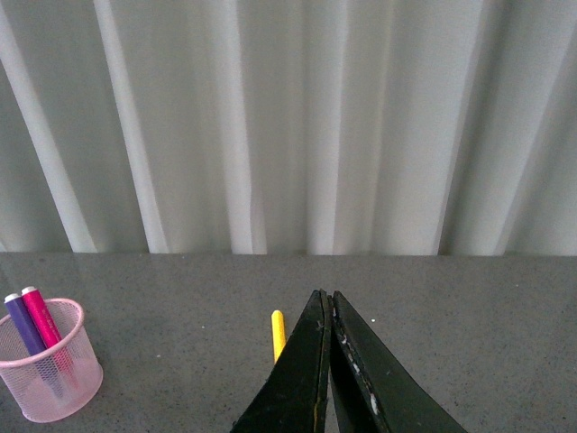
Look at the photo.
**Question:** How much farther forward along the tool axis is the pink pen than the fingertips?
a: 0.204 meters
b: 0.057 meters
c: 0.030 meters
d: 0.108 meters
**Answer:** a

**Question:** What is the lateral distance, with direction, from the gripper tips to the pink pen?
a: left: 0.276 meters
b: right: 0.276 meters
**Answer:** a

